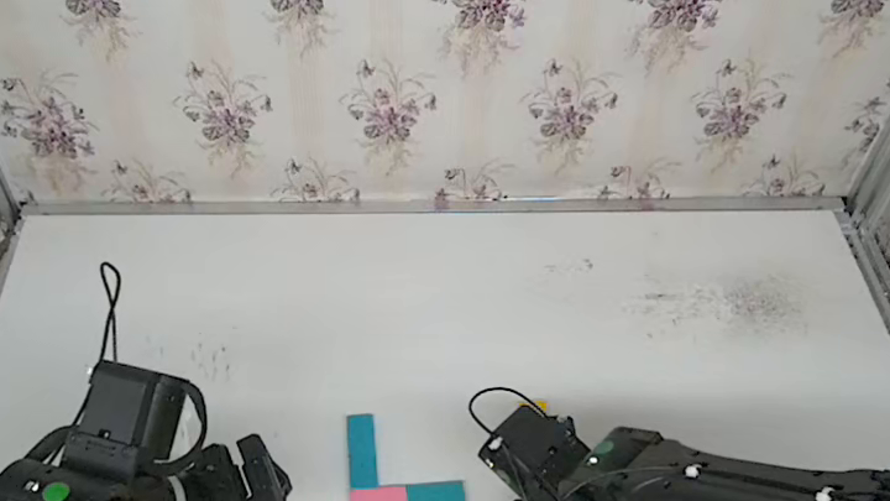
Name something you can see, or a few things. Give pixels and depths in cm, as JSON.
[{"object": "short teal block", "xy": [425, 499], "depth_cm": 94.2}, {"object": "long teal block", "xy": [364, 473], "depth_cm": 96.9}]
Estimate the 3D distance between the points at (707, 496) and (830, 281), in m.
0.690
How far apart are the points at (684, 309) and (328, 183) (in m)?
0.500
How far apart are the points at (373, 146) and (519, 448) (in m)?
0.585
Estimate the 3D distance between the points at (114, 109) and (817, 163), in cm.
94.3
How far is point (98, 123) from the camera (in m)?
1.164
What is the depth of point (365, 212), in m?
1.258
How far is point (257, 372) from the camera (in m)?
1.060
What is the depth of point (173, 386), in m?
0.620
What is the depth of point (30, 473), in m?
0.544
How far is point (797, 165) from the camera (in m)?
1.244
